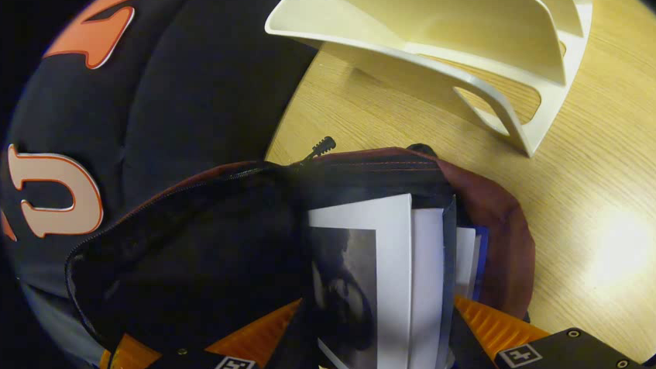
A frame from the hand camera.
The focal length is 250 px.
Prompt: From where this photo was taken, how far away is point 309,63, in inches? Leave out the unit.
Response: 18.3

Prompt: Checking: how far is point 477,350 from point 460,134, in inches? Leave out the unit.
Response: 9.5

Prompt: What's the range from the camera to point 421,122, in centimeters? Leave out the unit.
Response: 28.2

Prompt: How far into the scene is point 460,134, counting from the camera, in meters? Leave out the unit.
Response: 0.242

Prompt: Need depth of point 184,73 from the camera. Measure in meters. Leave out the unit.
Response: 0.315

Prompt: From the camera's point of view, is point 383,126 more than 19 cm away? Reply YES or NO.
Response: YES

